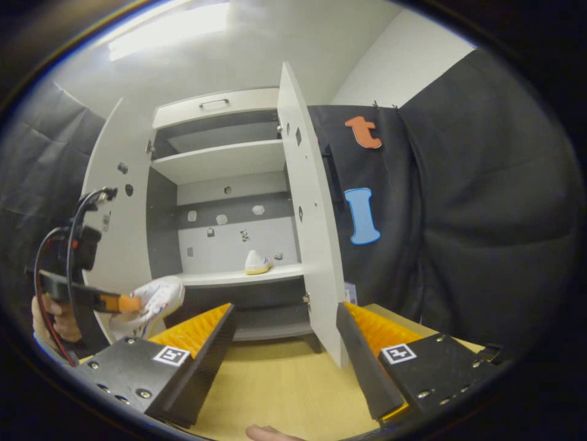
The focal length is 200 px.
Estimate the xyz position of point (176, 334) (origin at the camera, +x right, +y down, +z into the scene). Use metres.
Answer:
(-0.068, 0.075, 0.081)

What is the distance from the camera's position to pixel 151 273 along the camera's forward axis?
473 millimetres

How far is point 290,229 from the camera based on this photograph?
2.658ft

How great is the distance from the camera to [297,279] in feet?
2.592

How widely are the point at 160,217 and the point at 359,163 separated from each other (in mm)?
966

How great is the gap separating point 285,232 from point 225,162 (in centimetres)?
39.9

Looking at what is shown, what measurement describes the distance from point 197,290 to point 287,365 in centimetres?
51.0

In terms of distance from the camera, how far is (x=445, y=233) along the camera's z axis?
74.5cm

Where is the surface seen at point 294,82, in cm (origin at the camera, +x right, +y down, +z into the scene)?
(0.6, -34.2, 32.9)

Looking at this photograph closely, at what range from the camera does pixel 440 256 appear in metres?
0.766

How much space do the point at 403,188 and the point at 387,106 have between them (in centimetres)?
84.5

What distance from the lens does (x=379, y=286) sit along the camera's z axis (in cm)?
86.9

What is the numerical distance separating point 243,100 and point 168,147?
1.254 ft

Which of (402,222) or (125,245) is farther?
(402,222)

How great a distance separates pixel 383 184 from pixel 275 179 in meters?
0.555

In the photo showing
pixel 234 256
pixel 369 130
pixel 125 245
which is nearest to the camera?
pixel 125 245

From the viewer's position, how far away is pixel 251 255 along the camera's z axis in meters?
0.531

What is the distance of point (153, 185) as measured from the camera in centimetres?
55.9

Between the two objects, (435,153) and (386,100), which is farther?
(386,100)

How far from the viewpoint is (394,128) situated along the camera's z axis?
38.41 inches

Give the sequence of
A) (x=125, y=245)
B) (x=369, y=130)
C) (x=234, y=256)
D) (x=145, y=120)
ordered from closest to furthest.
(x=125, y=245) → (x=145, y=120) → (x=234, y=256) → (x=369, y=130)

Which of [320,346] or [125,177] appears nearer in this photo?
[125,177]

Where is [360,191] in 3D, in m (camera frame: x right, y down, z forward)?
(0.335, -0.165, 0.930)
